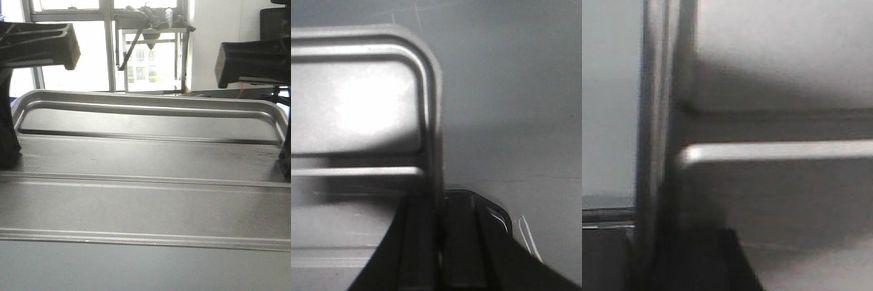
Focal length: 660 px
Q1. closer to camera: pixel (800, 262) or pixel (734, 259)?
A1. pixel (734, 259)

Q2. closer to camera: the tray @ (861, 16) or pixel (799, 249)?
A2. the tray @ (861, 16)

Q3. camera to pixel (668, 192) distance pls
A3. roughly 109 mm

